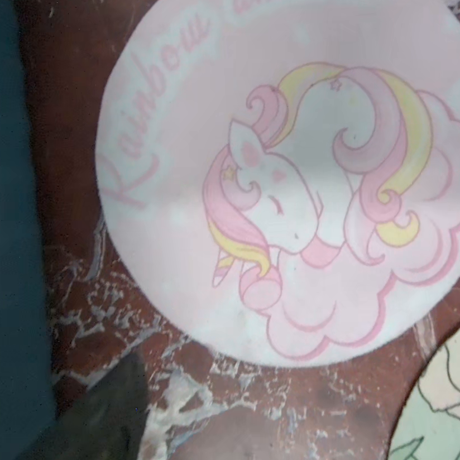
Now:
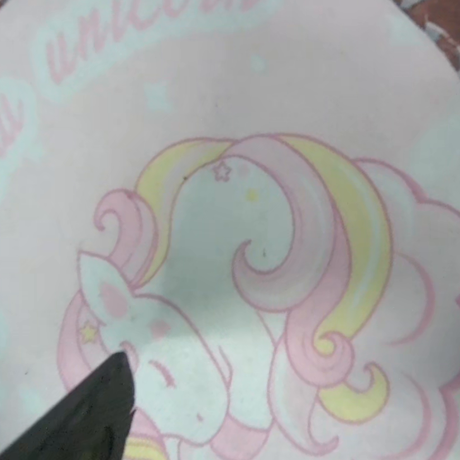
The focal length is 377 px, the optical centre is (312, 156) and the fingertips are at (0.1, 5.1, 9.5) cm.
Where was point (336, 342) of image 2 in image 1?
[391, 196]
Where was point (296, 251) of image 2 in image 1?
[375, 138]
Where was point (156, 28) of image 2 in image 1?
out of view
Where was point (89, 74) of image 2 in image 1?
[259, 12]
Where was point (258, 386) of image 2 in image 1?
[338, 218]
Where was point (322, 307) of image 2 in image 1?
[385, 174]
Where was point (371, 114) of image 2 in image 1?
[429, 66]
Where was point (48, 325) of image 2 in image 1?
[200, 165]
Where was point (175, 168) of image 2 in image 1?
[305, 78]
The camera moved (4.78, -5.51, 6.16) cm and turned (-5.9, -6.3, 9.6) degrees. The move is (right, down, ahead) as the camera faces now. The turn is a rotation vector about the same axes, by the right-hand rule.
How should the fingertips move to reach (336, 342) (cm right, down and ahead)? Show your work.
Same point in image 1: (391, 196)
Lens distortion: small
With the camera's turn undone = (391, 196) rotated by (5.9, 6.3, -9.6) degrees = (437, 140)
Shift in y = 140 − 342 = -202 px
Pixels from centre = 140 − 156 = -16 px
Depth = (focal length × move down − pixels from centre × move ahead) / shift = (377 × (-5.51) − (-16) × 6.16) / (-202) = (-2077.27 − (-98.56)) / (-202) = -1978.71 / (-202) = 9.8 cm
Right of the camera ≈ 0.6 cm
Down from the camera ≈ 4.5 cm
From the fingertips = (right, down, depth) − fingertips = (0.6, 4.5, 9.8) − (0.1, 5.1, 9.5) = (0.5, -0.6, 0.3) cm
Between the fingers? maybe
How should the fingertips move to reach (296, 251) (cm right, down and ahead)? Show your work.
Same point in image 1: (375, 138)
Lens distortion: small
With the camera's turn undone = (375, 138) rotated by (5.9, 6.3, -9.6) degrees = (412, 84)
Shift in y = 84 − 251 = -167 px
Pixels from centre = 84 − 156 = -72 px
Depth = (focal length × move down − pixels from centre × move ahead) / shift = (377 × (-5.51) − (-72) × 6.16) / (-167) = (-2077.27 − (-443.52)) / (-167) = -1633.75 / (-167) = 9.8 cm
Right of the camera ≈ -0.4 cm
Down from the camera ≈ 2.3 cm
From the fingertips = (right, down, depth) − fingertips = (-0.4, 2.3, 9.8) − (0.1, 5.1, 9.5) = (-0.5, -2.8, 0.3) cm
Between the fingers? no
